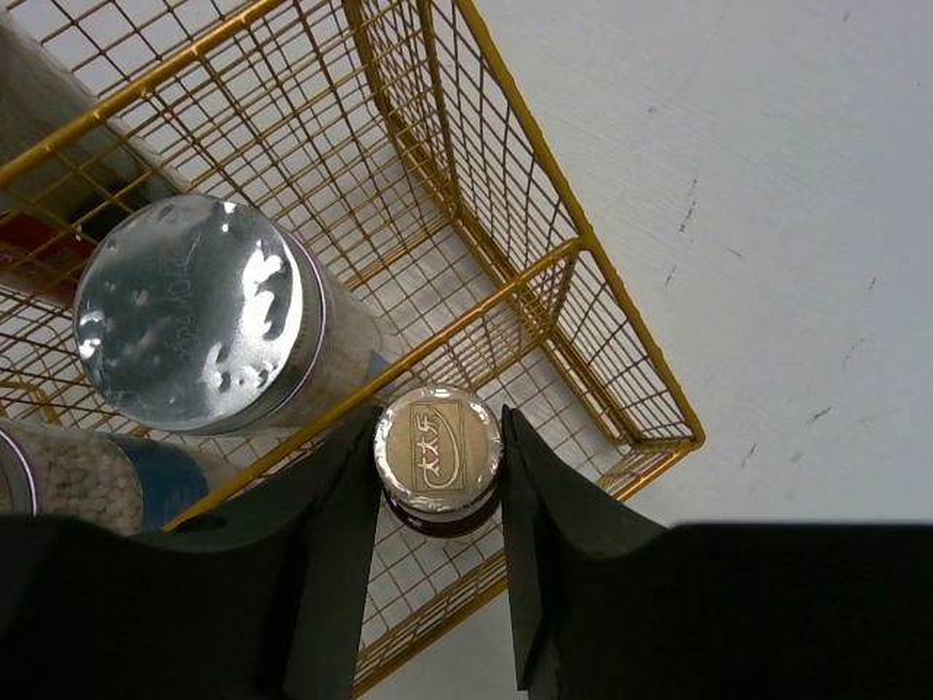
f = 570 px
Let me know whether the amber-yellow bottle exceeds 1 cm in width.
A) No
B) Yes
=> B
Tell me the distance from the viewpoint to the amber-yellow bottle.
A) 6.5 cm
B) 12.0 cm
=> B
